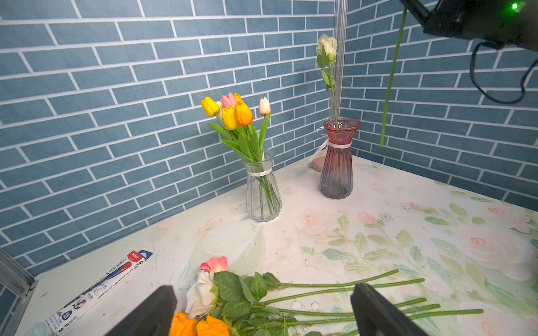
The white rose at pixel <200, 296> is at a depth of 32.4 cm.
To line the gripper up with the white rose at pixel <200, 296>, it should move 10.7 cm left and 22.6 cm down.
